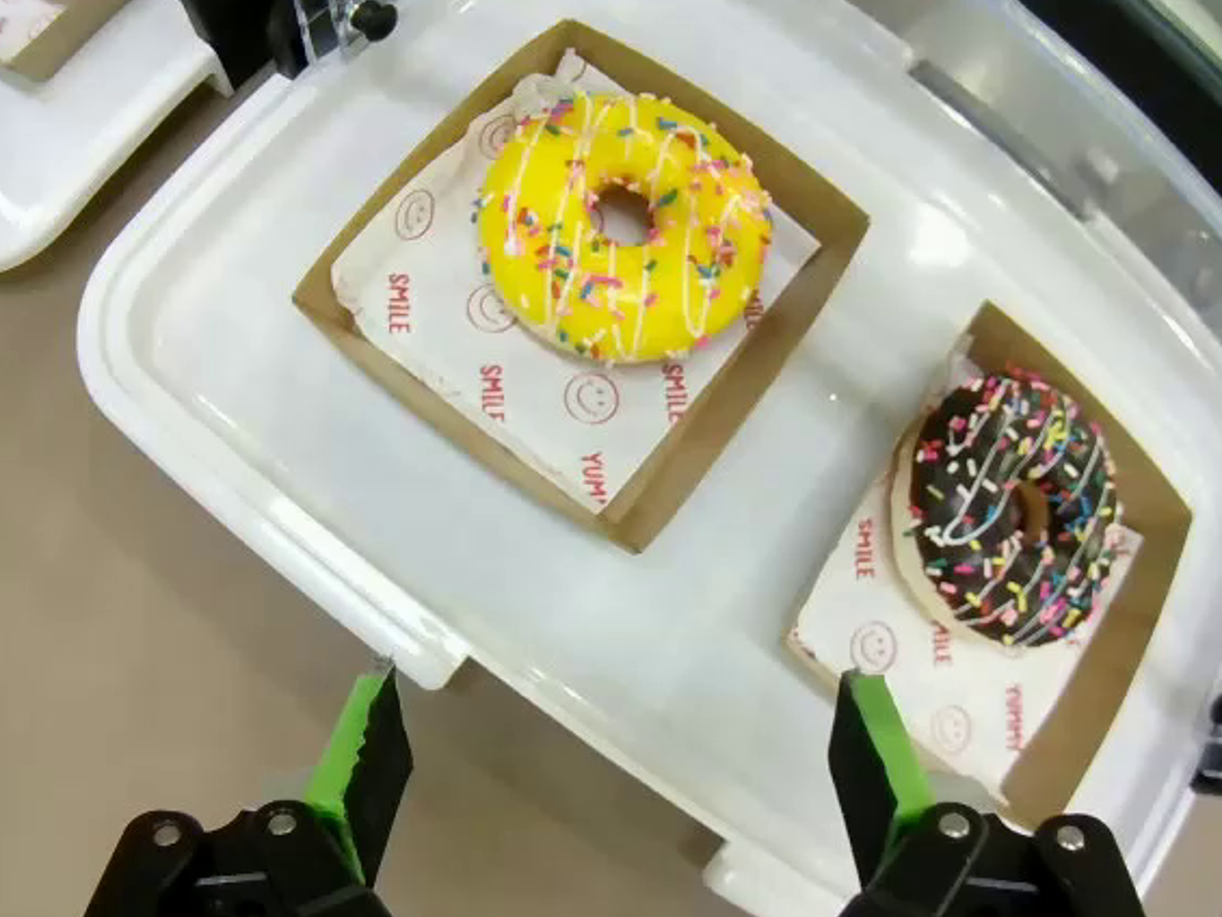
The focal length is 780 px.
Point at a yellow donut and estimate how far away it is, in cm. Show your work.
Location: (608, 301)
Edges: (504, 150), (743, 310)
Size in pixels = √((743 - 504)² + (310 - 150)²) = 288 px
Physical size ≈ 9.1 cm
Depth = focal length × physical size / size in pixels = 780 × 9.1 / 288 = 24.6 cm
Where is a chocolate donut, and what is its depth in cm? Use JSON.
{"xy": [1002, 498], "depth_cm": 22.1}
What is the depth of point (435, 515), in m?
0.242
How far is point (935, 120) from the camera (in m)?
0.283
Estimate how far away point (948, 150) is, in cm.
28.5
